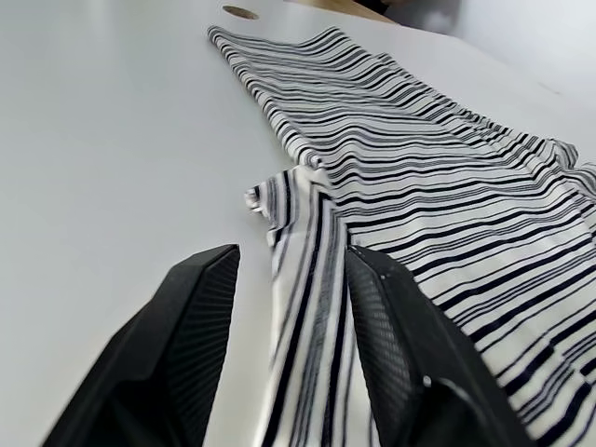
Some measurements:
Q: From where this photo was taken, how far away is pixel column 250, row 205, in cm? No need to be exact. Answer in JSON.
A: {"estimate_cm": 17}
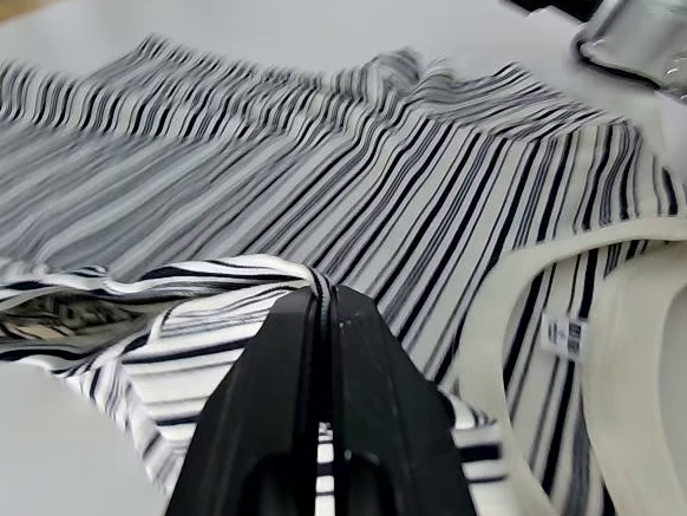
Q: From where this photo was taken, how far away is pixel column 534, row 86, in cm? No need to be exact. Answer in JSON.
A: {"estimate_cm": 33}
